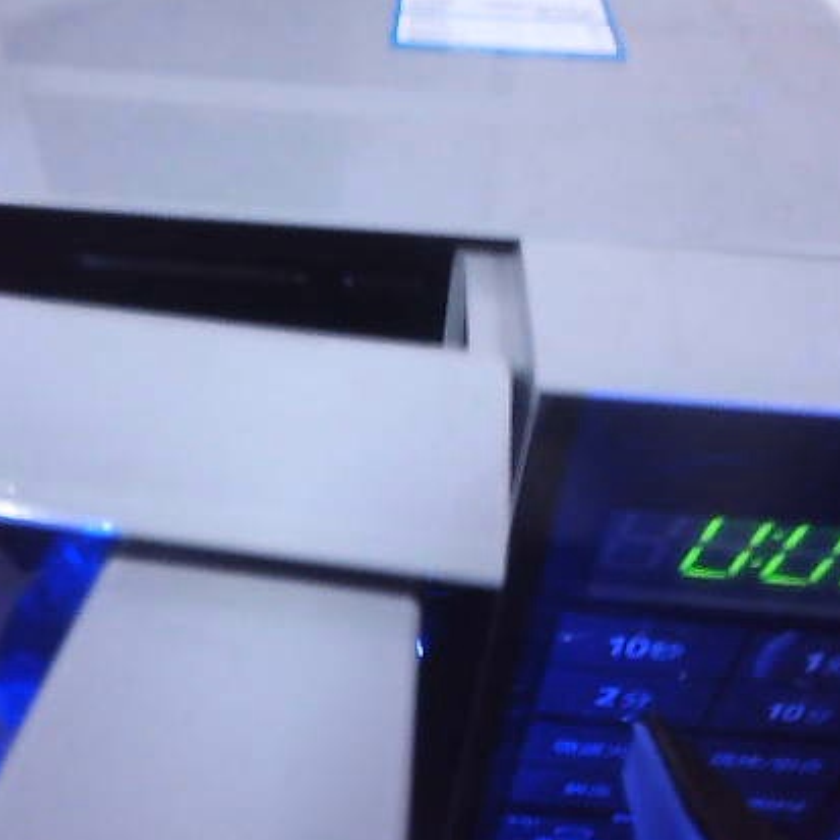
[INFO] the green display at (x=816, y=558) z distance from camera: 0.124 metres.
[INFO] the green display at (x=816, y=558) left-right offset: 0.069 metres right.
